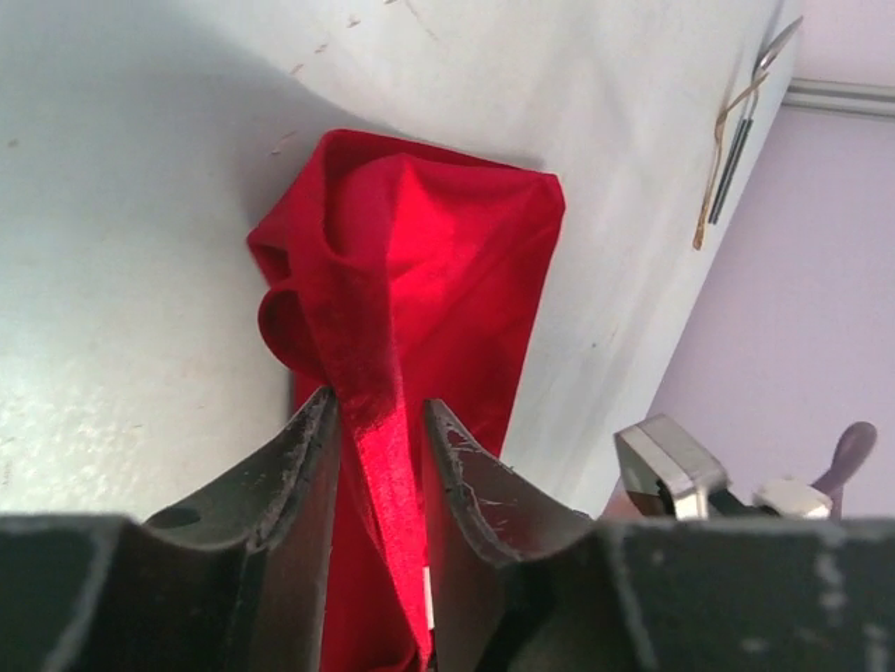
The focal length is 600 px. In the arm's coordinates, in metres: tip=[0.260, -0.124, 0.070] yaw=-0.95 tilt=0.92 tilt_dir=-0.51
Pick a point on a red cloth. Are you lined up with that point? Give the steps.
Red cloth: at (410, 238)
Going straight down, the gripper lands at: (365, 402)
Gap right in the picture ≈ 0.074 m
Gap up in the picture ≈ 0.011 m
Picture right, in the arm's axes = (cos(yaw), sin(yaw)) = (cos(-0.95), sin(-0.95)) = (0.582, -0.813)
Picture up, in the arm's axes = (-sin(yaw), cos(yaw)) = (0.813, 0.582)
Move = gap right × picture right + gap up × picture up = 0.074 × (0.582, -0.813) + 0.011 × (0.813, 0.582) = (0.052, -0.054) m
New position = tip + move = (0.260, -0.124) + (0.052, -0.054) = (0.312, -0.178) m
Distance to move = √(0.052² + (-0.054)²) = 0.075 m
Lined up (within 0.02 m)? 0.075 ≥ 0.02, so no
